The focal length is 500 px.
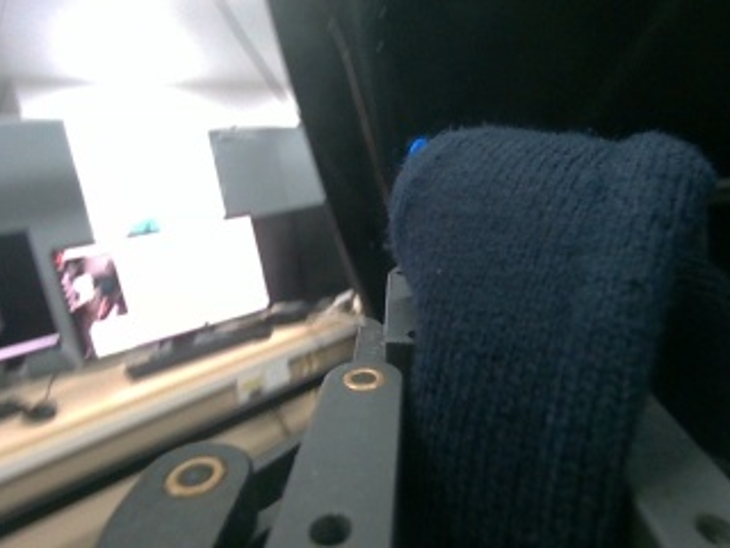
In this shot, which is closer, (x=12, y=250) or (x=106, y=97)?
(x=12, y=250)

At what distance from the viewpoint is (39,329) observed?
5.043ft

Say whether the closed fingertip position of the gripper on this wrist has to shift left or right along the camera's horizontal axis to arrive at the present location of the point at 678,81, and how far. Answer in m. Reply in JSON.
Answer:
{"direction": "right", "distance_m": 0.547}

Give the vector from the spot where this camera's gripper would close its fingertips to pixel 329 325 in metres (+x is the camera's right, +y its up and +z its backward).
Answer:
(-0.137, -0.170, -1.621)

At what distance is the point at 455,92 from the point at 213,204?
139.25 inches

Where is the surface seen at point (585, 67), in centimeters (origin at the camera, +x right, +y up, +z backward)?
(45.1, 42.4, -97.7)

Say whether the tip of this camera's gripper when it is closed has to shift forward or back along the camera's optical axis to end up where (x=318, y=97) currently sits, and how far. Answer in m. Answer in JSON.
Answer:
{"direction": "forward", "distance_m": 1.220}

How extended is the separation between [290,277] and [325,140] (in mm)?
803

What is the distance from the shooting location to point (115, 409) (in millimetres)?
1293

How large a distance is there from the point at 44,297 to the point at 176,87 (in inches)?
128.06

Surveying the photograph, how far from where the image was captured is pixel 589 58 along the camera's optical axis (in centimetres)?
96.4

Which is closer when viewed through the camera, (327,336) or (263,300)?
(327,336)

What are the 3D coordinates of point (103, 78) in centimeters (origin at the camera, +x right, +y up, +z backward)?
(-197.5, 148.4, -391.2)

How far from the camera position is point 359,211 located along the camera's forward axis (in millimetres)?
1408

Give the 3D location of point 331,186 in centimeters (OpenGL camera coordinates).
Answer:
(-8.7, 24.0, -136.4)

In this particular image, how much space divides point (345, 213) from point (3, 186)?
1.194 meters

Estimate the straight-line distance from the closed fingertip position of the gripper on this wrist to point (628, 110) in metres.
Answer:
1.009

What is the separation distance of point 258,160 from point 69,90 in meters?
1.522

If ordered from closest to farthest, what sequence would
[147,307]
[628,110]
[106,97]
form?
[628,110], [147,307], [106,97]

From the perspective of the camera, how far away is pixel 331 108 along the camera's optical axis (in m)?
1.348

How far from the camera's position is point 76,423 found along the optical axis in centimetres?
124.8

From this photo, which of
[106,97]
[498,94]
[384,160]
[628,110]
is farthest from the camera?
[106,97]

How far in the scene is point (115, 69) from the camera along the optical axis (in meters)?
3.848

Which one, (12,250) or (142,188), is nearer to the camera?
(12,250)

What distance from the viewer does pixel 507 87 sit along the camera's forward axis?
113.0 cm

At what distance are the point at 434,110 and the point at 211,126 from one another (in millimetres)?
3539

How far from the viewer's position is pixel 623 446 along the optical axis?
0.058 m
